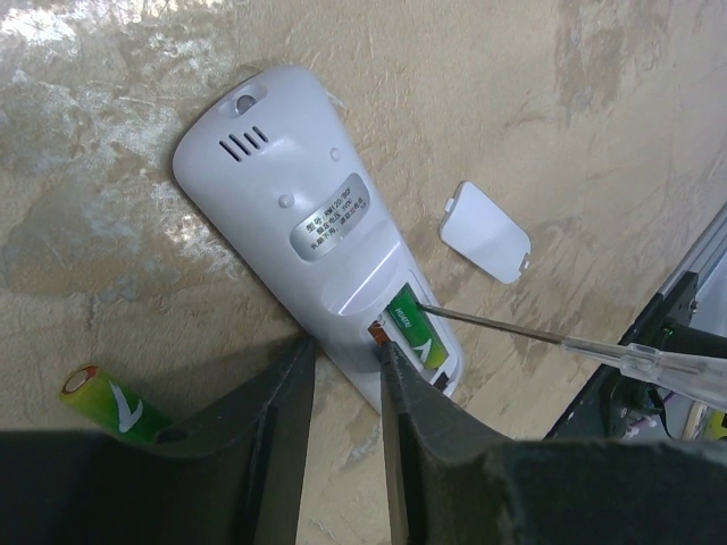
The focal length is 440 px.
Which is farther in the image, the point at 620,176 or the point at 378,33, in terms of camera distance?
the point at 620,176

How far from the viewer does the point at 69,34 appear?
0.09m

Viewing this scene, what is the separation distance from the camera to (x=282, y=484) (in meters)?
0.09

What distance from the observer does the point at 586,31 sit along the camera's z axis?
0.22 meters

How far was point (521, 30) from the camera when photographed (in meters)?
0.18

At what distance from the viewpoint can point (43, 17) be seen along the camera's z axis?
3.39 inches

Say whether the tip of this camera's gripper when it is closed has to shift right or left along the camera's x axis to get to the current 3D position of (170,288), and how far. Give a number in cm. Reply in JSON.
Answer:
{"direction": "left", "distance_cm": 4.5}

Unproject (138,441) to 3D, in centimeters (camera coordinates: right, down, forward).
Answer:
(-6.0, 4.3, 11.4)

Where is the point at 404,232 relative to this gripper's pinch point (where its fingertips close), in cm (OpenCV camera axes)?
(2.1, -4.1, 2.1)

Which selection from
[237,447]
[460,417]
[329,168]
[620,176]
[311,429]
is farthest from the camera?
[620,176]

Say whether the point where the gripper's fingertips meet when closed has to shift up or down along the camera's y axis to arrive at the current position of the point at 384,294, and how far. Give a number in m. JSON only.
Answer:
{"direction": "up", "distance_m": 0.019}

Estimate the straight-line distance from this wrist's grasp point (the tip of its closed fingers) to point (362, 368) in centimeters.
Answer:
0.9

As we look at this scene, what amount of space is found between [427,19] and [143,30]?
93 mm

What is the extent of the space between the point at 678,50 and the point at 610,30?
0.11m

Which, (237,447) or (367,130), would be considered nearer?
(237,447)

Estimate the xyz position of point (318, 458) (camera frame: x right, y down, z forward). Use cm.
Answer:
(-2.0, 7.0, 17.0)

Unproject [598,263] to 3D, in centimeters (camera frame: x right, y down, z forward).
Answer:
(15.7, -0.8, 30.4)

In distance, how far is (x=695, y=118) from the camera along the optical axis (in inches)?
14.30

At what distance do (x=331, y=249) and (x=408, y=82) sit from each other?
0.07 meters

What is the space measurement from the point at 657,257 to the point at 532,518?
0.44 m

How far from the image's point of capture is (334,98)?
0.13 m

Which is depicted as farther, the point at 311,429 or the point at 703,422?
the point at 703,422

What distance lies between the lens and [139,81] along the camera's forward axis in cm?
9.9

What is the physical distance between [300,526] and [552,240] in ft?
0.64

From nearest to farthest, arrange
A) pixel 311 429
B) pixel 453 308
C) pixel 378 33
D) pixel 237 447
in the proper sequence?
pixel 237 447 < pixel 378 33 < pixel 311 429 < pixel 453 308

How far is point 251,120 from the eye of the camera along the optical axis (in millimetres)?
99

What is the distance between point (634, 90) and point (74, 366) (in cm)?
31.9
